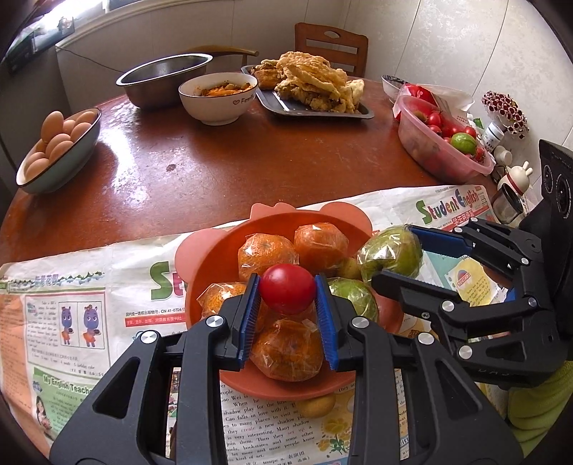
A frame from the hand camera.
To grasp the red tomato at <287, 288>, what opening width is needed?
Somewhere near 2.9 cm.
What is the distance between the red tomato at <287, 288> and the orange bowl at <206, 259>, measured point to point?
About 6.8 cm.
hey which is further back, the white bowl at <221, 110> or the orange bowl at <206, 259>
The white bowl, it's more distant.
